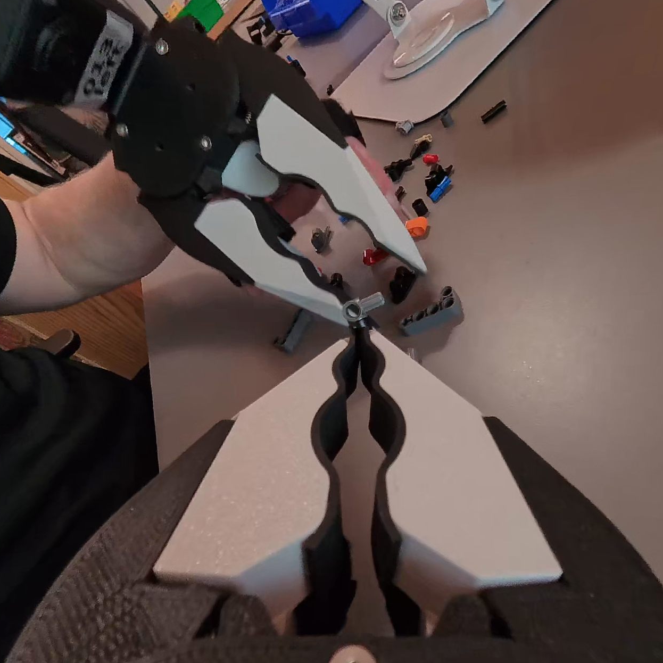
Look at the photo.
> Which has the larger distance to the camera, the surface at (27,548) or the surface at (437,539)?
surface at (27,548)
> which is deeper the surface at (237,568) or the surface at (484,428)
surface at (484,428)
> how far away is the surface at (502,332) from the camera in this shot
Use centimeters. Just the number.
19
